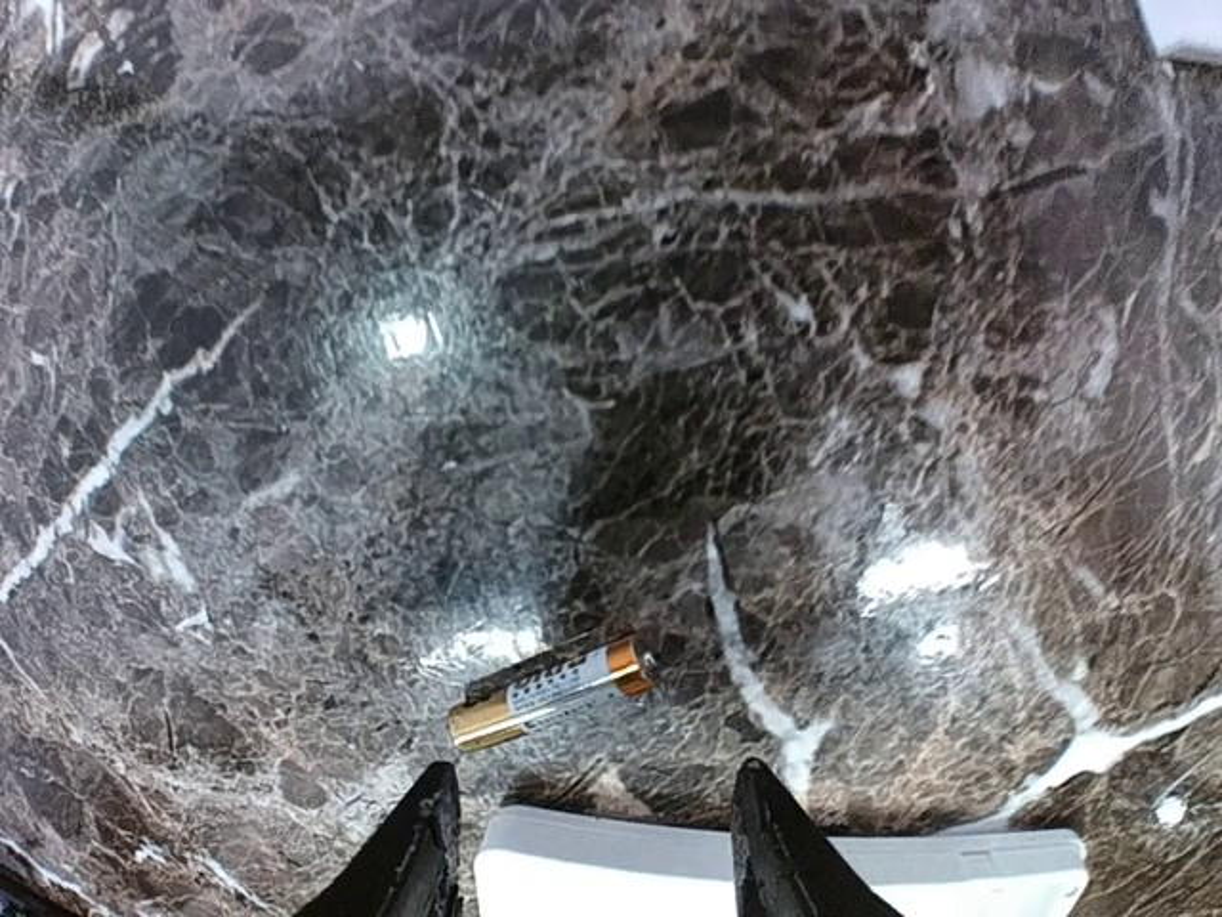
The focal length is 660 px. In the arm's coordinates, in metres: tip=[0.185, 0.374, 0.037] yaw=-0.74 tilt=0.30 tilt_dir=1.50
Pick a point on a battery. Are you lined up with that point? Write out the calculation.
Battery: at (613, 673)
Where the gripper would land: (622, 703)
Error right in the picture ≈ 0.001 m
Error up in the picture ≈ 0.011 m
Picture right, in the arm's axes = (cos(yaw), sin(yaw)) = (cos(-0.74), sin(-0.74)) = (0.738, -0.674)
Picture up, in the arm's axes = (-sin(yaw), cos(yaw)) = (0.674, 0.738)
Move = error right × picture right + error up × picture up = 0.001 × (0.738, -0.674) + 0.011 × (0.674, 0.738) = (0.008, 0.007) m
Target = tip + move = (0.185, 0.374) + (0.008, 0.007) = (0.193, 0.381) m
Distance to move = √(0.008² + 0.007²) = 0.011 m
Lined up (within 0.02 m)? 0.011 < 0.02, so yes
